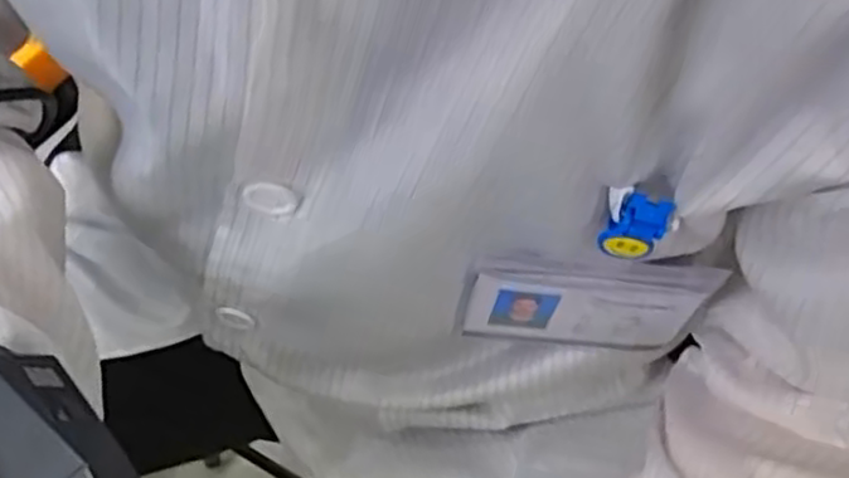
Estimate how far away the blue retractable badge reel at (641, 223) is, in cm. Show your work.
Endpoints: (646, 193), (611, 256)
Real size ≈ 2.4 cm
Size in pixels = √((646 - 611)² + (256 - 193)²) = 72 px
Focal length ≈ 840 px
Distance from the camera = focal length × real size / size in pixels = 840 × 2.4 / 72 = 28.0 cm
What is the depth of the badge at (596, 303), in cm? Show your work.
Endpoints: (469, 297), (699, 308)
Real size ≈ 9.4 cm
Size in pixels = √((699 - 469)² + (308 - 297)²) = 230 px
Distance from the camera = focal length × real size / size in pixels = 840 × 9.4 / 230 = 34.3 cm
